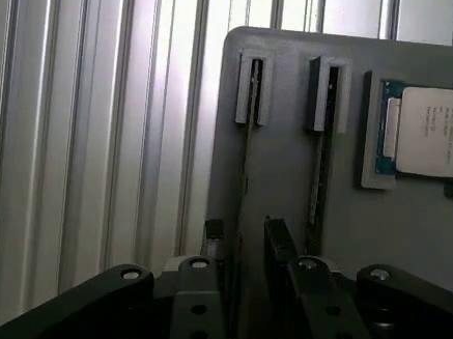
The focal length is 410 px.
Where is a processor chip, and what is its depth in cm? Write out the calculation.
Pixel: (437, 125)
Opposite edges: (433, 176), (441, 89)
Span in the image = √((441 − 433)² + (176 − 89)²) = 87 px
Actual span ≈ 4.2 cm
Distance = focal length × actual span ÷ span in the image = 410 × 4.2 ÷ 87 = 19.8 cm
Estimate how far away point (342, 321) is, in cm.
7.8
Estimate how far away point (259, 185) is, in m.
0.209
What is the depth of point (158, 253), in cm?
21.6
